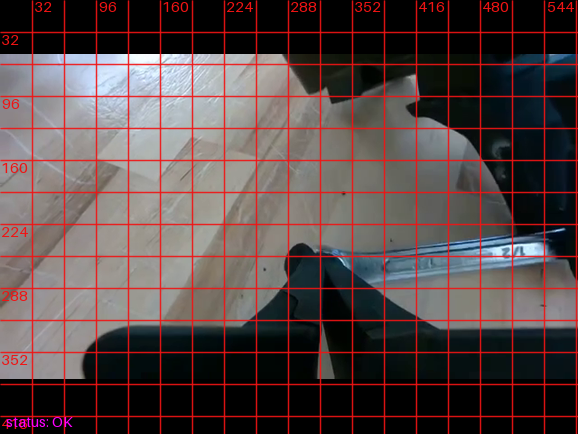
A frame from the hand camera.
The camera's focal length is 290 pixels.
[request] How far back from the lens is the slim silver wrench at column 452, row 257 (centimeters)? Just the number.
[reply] 12.2
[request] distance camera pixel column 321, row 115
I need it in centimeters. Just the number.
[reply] 17.5
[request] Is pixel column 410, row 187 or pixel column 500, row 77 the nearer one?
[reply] pixel column 500, row 77
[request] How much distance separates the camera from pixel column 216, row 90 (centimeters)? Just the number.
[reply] 18.6
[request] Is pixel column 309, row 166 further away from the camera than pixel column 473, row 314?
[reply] Yep.
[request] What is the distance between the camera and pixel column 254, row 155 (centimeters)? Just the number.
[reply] 16.3
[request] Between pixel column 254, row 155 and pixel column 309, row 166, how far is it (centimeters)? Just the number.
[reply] 3.2
